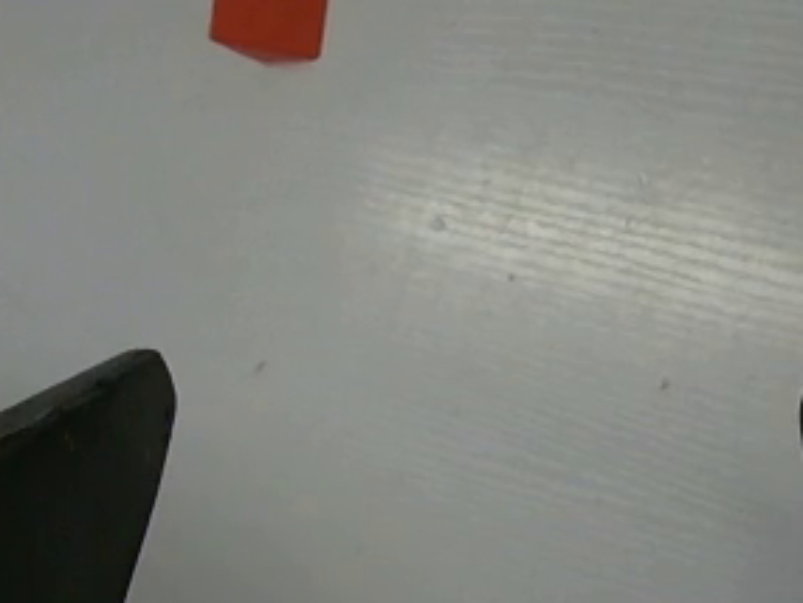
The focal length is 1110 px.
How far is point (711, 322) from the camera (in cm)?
32.0
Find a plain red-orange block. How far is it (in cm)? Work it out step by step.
Pixel: (269, 15)
Opposite edges: (215, 6), (324, 21)
Span in pixels = sqrt((324 - 215)^2 + (21 - 6)^2) = 110 px
Physical span: about 3.7 cm
Depth = focal length * physical span / span in pixels = 1110 * 3.7 / 110 = 37.3 cm
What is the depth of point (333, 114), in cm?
38.5
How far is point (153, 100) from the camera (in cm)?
42.0
